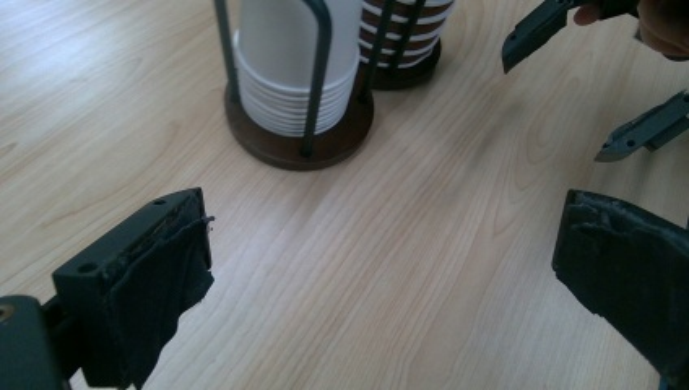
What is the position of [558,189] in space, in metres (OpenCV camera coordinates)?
(0.164, -0.004, 0.270)

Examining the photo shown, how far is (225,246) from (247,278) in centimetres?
2.4

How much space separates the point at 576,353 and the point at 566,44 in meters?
0.296

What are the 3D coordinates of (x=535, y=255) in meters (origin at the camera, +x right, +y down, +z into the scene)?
(0.131, 0.042, 0.241)

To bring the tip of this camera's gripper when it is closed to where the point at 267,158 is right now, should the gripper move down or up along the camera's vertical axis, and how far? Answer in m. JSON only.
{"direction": "up", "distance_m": 0.026}

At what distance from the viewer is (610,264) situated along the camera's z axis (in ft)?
0.228

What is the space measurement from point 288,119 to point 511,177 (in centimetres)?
17.2

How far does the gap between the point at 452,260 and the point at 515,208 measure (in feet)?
0.225

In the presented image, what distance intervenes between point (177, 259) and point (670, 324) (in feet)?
0.303

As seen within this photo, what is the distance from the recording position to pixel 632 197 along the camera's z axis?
10.96 inches

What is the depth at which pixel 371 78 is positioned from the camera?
0.243 metres

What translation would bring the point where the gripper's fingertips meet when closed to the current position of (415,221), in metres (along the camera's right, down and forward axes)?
(0.038, 0.016, 0.127)

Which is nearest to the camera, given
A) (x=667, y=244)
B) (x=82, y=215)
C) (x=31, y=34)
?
(x=667, y=244)

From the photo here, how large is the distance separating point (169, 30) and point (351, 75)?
16.9 cm

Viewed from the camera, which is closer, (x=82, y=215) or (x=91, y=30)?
(x=82, y=215)

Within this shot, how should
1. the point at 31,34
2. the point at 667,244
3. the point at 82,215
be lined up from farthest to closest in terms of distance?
the point at 31,34, the point at 82,215, the point at 667,244

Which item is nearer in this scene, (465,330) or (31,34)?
(465,330)

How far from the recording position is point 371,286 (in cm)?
21.4

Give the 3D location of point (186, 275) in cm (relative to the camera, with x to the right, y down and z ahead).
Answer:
(-3.5, 1.8, 7.7)

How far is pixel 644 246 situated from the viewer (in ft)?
0.210

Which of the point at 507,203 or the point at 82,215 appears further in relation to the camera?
the point at 507,203

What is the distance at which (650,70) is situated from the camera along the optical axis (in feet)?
1.167

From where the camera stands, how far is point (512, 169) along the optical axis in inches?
10.68

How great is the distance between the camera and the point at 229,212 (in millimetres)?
221

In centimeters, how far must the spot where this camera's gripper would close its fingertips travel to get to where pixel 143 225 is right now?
6.5

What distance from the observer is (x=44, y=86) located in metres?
0.239

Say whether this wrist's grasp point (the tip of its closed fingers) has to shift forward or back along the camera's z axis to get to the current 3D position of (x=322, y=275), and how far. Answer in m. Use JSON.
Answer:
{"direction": "forward", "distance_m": 0.101}
